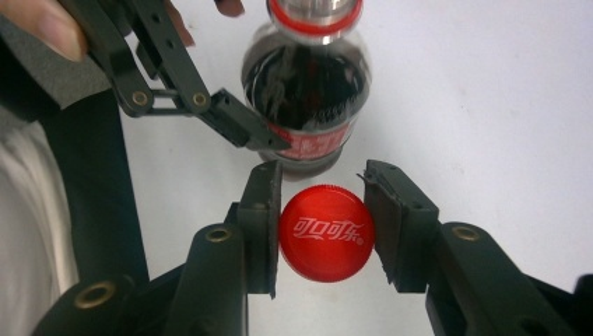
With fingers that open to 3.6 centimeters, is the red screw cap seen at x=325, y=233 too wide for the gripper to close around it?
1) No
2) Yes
1
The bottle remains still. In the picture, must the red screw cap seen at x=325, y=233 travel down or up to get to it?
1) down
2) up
2
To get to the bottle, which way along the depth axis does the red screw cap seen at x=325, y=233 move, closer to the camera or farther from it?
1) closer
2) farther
2
